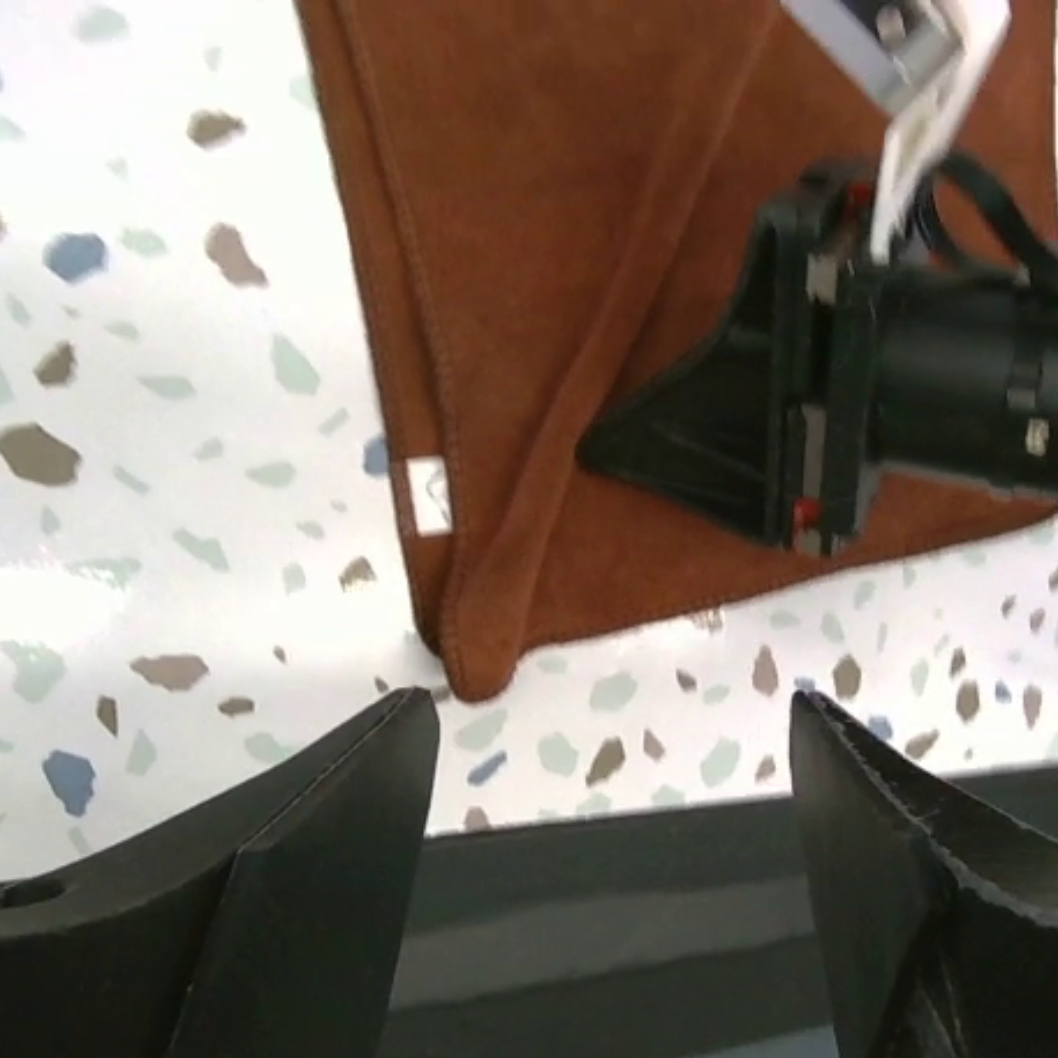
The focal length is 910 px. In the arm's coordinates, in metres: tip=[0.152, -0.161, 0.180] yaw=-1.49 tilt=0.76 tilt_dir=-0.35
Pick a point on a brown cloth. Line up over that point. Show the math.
Brown cloth: pixel (559, 167)
Where the gripper would land: (436, 556)
Offset right in the image ≈ 0.043 m
Offset up in the image ≈ 0.129 m
Image right, in the arm's axes = (cos(yaw), sin(yaw)) = (cos(-1.49), sin(-1.49)) = (0.081, -0.997)
Image up, in the arm's axes = (-sin(yaw), cos(yaw)) = (0.997, 0.081)
Move = offset right × image right + offset up × image up = 0.043 × (0.081, -0.997) + 0.129 × (0.997, 0.081) = (0.132, -0.032) m
Target = tip + move = (0.152, -0.161) + (0.132, -0.032) = (0.284, -0.193) m
Length of the move = √(0.132² + (-0.032)²) = 0.136 m
Lined up already (within 0.02 m)? 0.136 ≥ 0.02, so no
